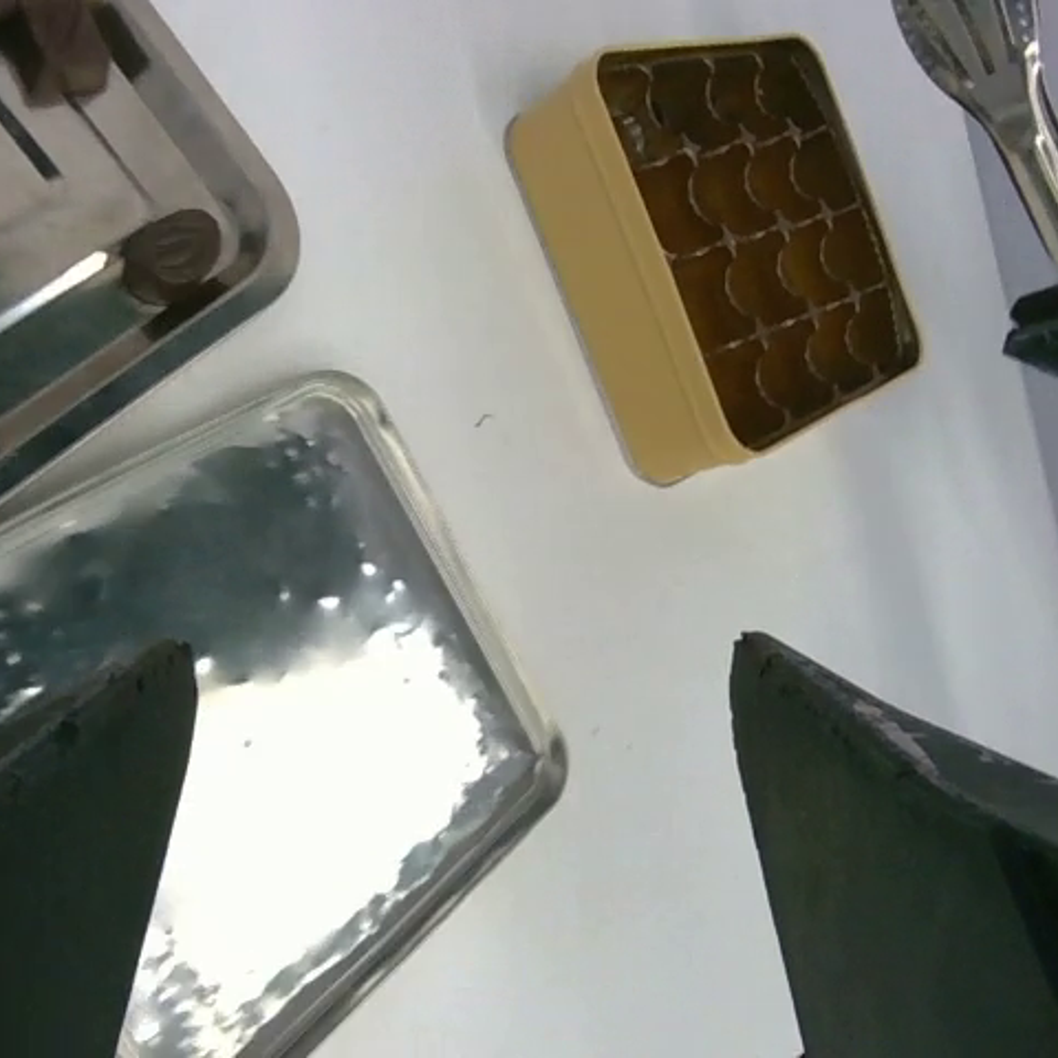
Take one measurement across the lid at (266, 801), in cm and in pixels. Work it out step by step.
Actual span ≈ 19.3 cm
Edge pixels: (87, 472), (370, 991)
Apparent span = √((370 − 87)² + (991 − 472)²) = 591 px
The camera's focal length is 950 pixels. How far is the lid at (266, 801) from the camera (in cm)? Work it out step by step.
Depth = focal length × actual span / apparent span = 950 × 19.3 / 591 = 31.0 cm
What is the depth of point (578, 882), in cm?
38.0
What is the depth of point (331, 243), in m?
0.359
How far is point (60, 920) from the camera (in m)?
0.098
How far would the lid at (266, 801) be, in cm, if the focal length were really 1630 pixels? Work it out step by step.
Depth = focal length × actual span / apparent span = 1630 × 19.3 / 591 = 53.2 cm
